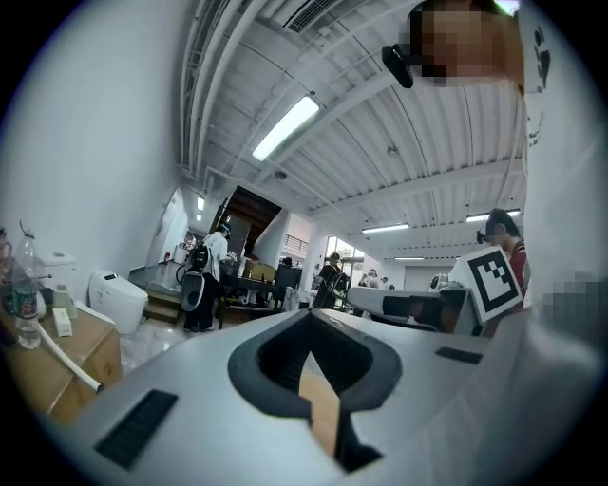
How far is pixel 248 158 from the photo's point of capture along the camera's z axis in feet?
7.525

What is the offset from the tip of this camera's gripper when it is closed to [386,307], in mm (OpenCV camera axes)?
(77, 17, 24)

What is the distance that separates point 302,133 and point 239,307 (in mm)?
2700

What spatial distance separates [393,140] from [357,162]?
0.628 m

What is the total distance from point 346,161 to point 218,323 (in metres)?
3.274

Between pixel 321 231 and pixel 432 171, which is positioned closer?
pixel 432 171

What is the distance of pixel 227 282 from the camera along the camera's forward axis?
6.303ft

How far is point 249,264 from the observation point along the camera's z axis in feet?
9.361

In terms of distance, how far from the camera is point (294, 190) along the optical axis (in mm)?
3086

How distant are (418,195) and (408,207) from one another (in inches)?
18.06

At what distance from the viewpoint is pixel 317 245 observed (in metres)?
3.769

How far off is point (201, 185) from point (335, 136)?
3.302 metres

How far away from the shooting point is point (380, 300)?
0.460ft

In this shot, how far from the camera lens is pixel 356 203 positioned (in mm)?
2734

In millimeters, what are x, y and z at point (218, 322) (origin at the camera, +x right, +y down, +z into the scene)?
(-1444, 1338, 1978)

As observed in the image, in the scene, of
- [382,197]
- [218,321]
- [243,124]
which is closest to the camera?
[243,124]

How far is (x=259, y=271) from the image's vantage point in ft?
8.956

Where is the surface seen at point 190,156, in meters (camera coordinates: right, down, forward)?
(-1.972, -1.456, 1.837)

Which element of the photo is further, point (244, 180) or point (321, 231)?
point (321, 231)

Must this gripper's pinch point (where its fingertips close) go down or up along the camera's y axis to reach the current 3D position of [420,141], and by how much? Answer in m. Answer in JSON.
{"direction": "up", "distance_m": 1.303}

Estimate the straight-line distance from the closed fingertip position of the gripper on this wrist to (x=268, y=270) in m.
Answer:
2.921

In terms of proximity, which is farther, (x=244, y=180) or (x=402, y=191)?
(x=244, y=180)

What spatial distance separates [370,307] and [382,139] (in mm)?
2106

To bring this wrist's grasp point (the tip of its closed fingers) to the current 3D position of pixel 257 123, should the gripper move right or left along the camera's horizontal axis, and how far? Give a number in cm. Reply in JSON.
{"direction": "left", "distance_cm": 66.8}

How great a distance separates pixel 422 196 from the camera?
2.186 meters

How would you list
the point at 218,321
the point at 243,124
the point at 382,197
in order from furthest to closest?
the point at 382,197
the point at 218,321
the point at 243,124

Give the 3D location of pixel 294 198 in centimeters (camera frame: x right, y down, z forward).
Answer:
(-27.4, -101.6, 332.8)
